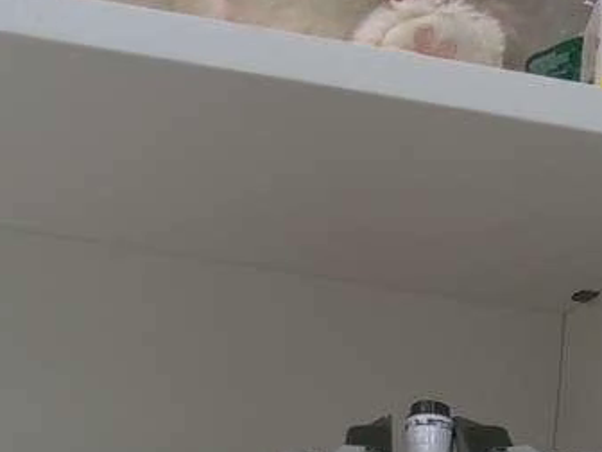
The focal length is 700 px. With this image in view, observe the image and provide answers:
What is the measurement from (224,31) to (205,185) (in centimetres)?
11.2

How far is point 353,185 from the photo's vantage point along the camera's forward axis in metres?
0.30

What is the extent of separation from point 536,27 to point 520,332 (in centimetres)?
19.0

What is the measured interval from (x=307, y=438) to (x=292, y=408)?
2.1 centimetres

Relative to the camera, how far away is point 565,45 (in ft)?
1.13

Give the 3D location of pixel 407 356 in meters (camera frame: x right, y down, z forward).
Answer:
(0.069, 0.084, 0.444)

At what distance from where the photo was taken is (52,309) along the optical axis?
0.46m

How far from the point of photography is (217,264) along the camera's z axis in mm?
466

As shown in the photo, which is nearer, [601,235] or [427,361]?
[601,235]

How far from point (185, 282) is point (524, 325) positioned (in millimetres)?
222

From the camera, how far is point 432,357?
443 mm

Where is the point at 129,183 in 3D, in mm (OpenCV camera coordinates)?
(-82, -20, 354)

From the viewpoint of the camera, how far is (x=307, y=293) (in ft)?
1.51

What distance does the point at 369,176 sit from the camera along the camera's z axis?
293mm

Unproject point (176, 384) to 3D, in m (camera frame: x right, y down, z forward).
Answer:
(-0.077, 0.100, 0.446)

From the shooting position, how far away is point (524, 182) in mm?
269

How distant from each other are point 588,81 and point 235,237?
207 millimetres

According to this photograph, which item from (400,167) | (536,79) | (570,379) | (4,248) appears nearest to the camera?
(536,79)

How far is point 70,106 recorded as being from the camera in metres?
0.28

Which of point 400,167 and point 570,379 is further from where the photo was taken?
point 570,379

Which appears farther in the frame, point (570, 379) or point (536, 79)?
point (570, 379)

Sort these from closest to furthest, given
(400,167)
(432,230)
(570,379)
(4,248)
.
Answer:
(400,167) → (432,230) → (570,379) → (4,248)
